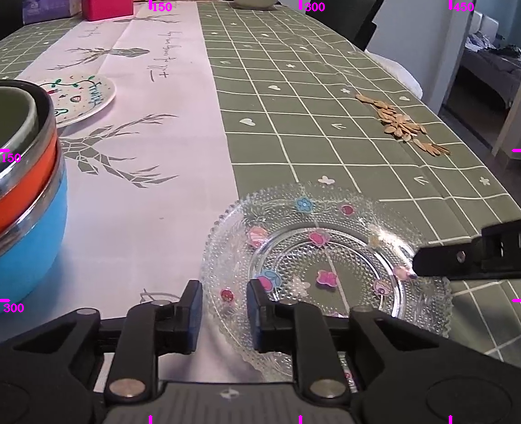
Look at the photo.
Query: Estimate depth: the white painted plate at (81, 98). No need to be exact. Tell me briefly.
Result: About 321 mm from the camera.
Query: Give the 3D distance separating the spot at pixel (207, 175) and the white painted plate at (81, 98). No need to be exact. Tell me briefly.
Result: Somewhere around 194 mm.
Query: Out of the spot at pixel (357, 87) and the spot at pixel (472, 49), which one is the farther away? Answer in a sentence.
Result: The more distant is the spot at pixel (472, 49).
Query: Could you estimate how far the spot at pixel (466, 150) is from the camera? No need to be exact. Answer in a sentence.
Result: The spot at pixel (466, 150) sits about 353 mm away.
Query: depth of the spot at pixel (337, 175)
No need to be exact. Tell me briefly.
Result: Close to 276 mm.
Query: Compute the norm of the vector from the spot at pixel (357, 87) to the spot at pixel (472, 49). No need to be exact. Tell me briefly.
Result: 3834 mm or so.
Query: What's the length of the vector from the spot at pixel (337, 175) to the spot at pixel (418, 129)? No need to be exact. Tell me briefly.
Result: roughly 180 mm
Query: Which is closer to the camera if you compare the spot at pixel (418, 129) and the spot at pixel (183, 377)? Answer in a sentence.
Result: That would be the spot at pixel (183, 377).
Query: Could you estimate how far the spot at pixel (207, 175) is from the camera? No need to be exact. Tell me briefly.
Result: 252 mm, roughly.
